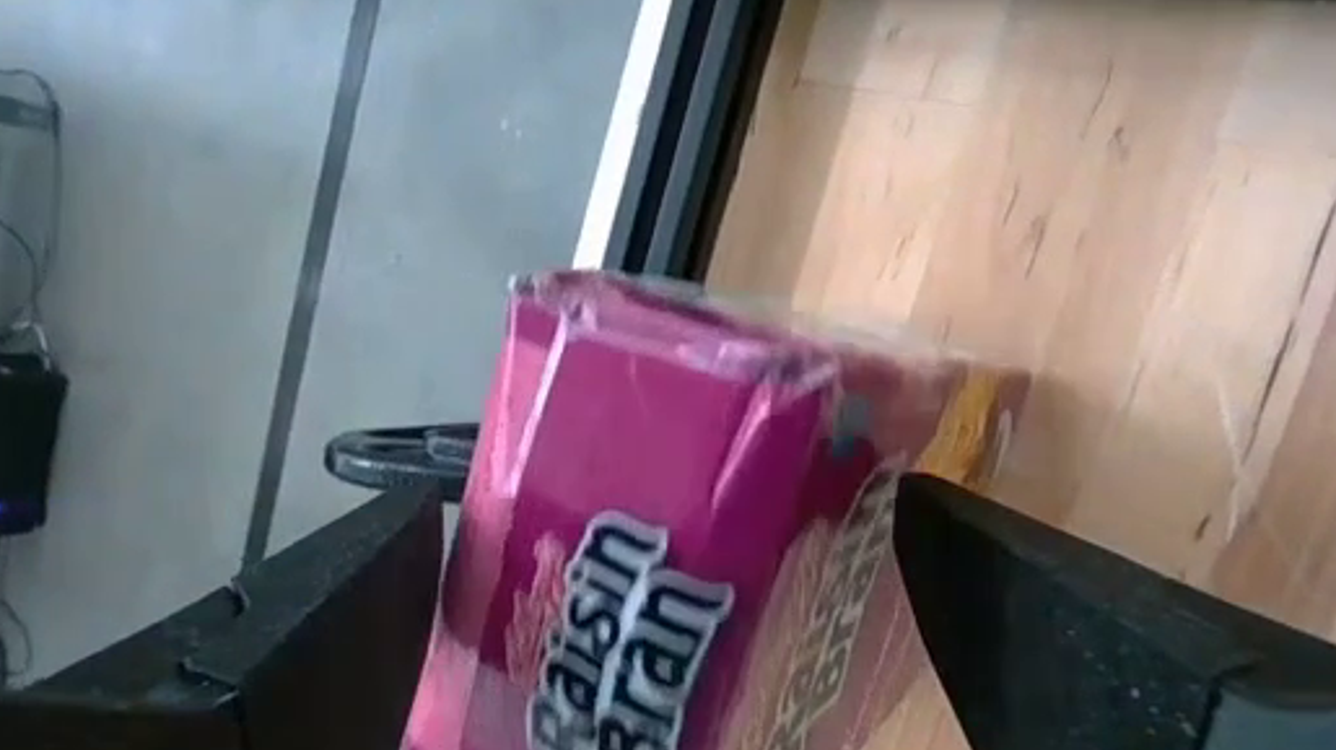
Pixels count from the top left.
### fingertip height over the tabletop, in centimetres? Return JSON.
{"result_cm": 10.3}

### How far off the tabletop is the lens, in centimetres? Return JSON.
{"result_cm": 19.8}

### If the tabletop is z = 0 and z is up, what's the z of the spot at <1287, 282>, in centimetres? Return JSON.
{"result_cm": 0.0}

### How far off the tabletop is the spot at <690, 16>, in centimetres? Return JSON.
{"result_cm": 1.8}

